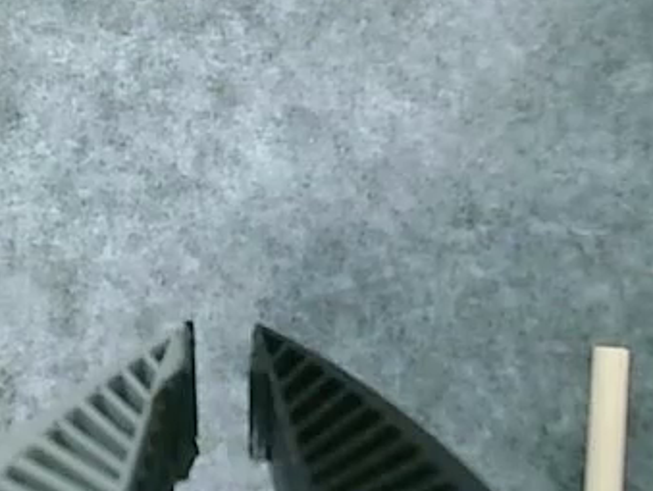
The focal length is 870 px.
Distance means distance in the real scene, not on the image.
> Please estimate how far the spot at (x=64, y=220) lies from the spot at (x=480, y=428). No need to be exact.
approx 8 cm
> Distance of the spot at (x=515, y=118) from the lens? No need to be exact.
15 cm or so.
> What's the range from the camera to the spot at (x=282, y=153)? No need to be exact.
Roughly 16 cm.
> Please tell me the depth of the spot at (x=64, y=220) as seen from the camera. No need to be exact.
About 16 cm from the camera.
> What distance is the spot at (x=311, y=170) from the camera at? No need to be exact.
Around 15 cm.
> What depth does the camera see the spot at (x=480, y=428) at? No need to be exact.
15 cm or so.
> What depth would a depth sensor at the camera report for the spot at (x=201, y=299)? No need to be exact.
Roughly 15 cm from the viewpoint.
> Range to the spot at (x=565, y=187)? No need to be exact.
About 15 cm from the camera.
